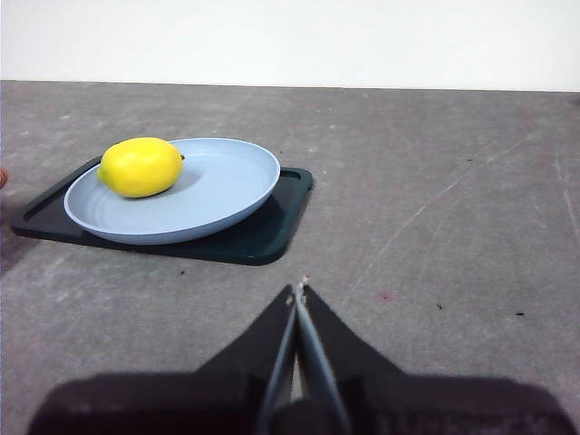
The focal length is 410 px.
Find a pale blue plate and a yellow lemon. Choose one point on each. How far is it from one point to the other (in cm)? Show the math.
Pale blue plate: at (222, 189), depth ≈ 41.8 cm
Yellow lemon: at (142, 166), depth ≈ 38.4 cm
Gap across the image ≈ 7.1 cm
Depth gap = 41.8 - 38.4 = 3.4 cm
Distance = √(gap across the image² + depth gap²) = √(7.1² + 3.4²) = 7.9 cm
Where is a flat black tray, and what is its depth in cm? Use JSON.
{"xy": [262, 237], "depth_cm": 35.6}
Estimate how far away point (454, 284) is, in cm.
30.7
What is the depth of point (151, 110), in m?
0.670
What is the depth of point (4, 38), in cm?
81.6
